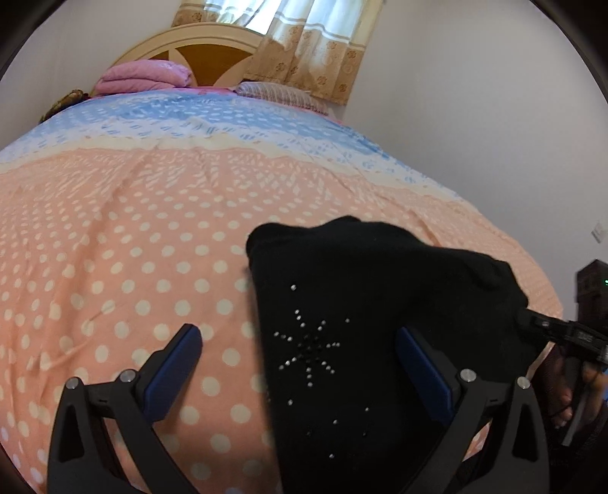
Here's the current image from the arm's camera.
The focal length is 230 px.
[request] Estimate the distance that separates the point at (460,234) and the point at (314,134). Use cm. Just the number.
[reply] 49.7
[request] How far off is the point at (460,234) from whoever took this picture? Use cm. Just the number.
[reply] 32.2
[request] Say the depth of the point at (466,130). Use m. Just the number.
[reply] 1.050
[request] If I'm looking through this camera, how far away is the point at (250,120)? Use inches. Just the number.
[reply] 21.8
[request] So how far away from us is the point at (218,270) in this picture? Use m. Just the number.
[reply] 0.150
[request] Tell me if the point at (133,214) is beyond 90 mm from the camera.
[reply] yep
